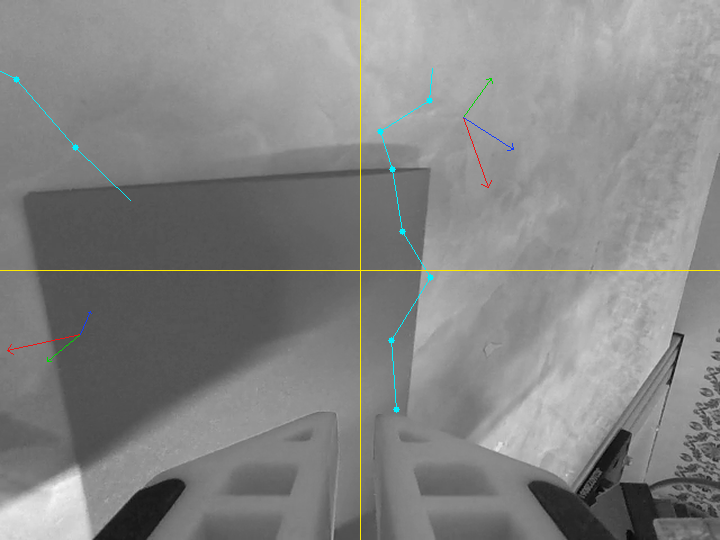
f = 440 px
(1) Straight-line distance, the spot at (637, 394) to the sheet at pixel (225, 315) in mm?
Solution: About 539 millimetres
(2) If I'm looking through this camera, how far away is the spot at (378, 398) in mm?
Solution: About 146 millimetres
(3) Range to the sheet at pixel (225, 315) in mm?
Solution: About 100 millimetres
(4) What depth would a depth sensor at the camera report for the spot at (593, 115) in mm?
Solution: About 214 millimetres
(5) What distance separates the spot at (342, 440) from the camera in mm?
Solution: About 139 millimetres
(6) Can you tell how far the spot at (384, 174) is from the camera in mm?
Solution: About 120 millimetres
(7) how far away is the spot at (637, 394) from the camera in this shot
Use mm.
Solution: About 491 millimetres
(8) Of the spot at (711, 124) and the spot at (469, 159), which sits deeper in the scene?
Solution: The spot at (711, 124)
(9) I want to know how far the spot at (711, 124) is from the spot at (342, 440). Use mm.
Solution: About 456 millimetres
